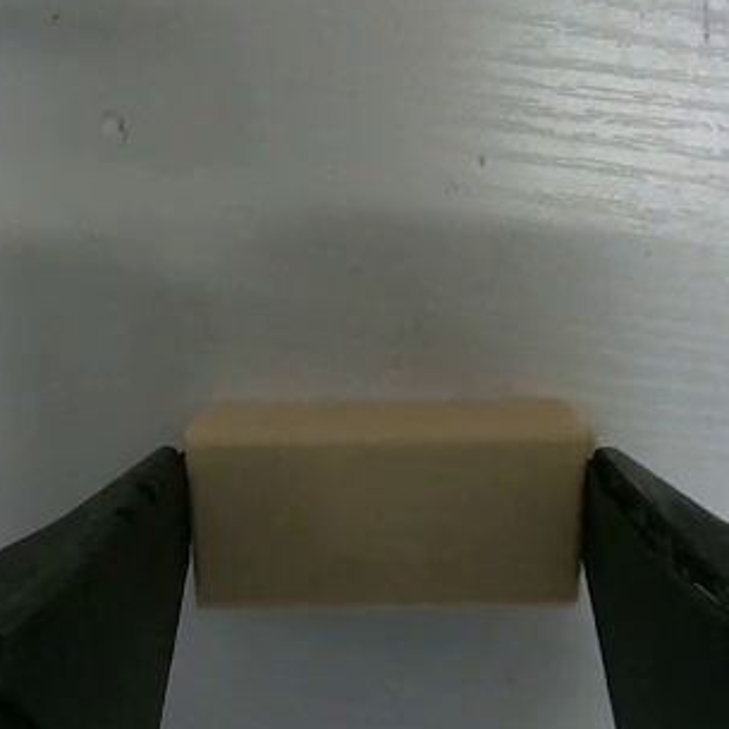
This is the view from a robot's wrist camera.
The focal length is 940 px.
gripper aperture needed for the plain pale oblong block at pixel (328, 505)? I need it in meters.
0.030 m
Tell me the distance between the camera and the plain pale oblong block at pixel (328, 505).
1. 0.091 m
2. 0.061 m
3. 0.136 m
3. 0.136 m
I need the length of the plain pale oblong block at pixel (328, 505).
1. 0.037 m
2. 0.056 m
2. 0.056 m
